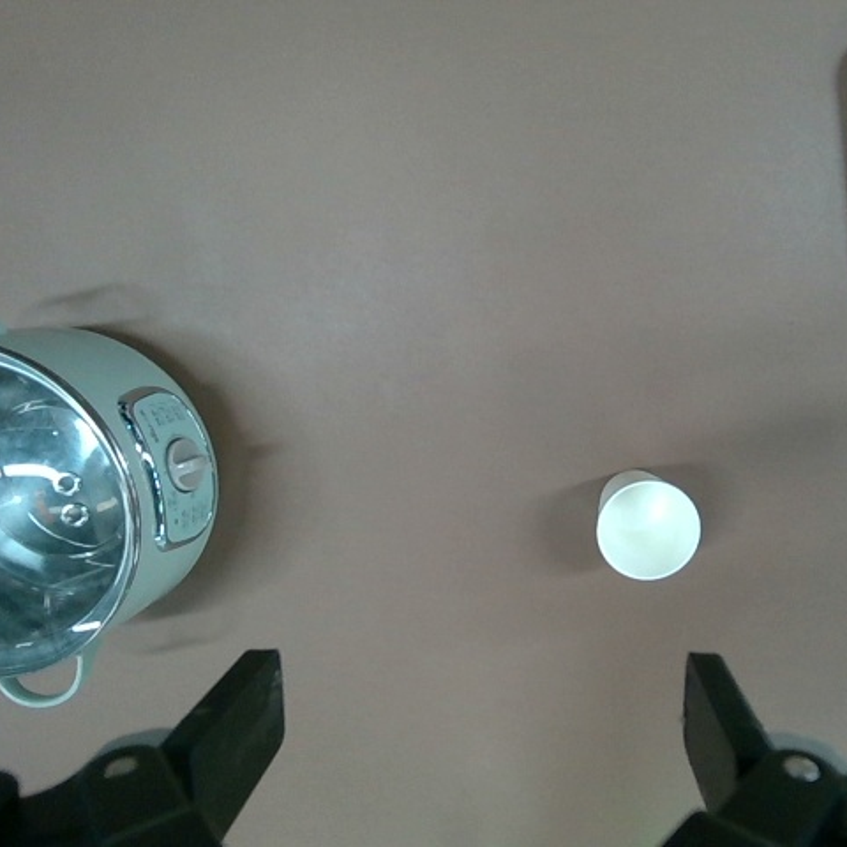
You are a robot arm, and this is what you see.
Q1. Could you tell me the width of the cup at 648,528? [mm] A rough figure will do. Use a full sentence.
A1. A gripper closing on the cup at 648,528 needs an opening of about 77mm.

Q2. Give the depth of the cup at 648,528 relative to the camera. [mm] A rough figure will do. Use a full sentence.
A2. Looking through the camera, the cup at 648,528 is about 497mm away.

